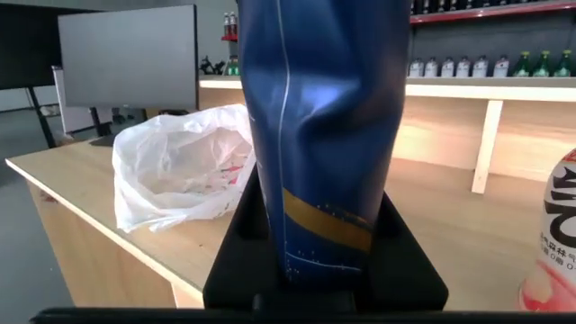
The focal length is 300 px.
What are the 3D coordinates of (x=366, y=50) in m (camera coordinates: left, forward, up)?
(-0.013, 0.047, 0.018)

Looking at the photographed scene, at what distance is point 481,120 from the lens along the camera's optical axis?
0.543 metres

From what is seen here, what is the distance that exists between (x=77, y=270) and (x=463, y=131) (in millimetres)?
1226

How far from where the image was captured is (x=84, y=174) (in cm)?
68.9

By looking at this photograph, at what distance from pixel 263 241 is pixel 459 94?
0.487 meters

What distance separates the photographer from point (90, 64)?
0.932m

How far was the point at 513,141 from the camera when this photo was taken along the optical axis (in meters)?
0.511

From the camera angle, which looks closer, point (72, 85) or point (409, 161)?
point (409, 161)

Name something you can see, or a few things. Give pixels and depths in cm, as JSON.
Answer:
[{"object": "bag", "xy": [180, 162], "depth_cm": 61.7}, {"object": "tube", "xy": [324, 107], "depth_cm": 4.9}]

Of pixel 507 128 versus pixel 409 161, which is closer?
pixel 507 128

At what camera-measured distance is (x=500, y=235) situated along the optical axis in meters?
0.389

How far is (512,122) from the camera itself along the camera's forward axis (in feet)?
1.645

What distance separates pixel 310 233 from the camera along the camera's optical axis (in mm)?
62

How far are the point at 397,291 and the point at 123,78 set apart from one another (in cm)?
103.6

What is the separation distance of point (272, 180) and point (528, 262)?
416 millimetres

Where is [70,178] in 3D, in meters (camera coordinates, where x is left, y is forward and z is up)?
(0.500, 0.672, -0.035)

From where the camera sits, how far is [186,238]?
1.396 feet

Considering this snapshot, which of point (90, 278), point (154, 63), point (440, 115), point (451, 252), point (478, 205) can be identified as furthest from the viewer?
point (90, 278)
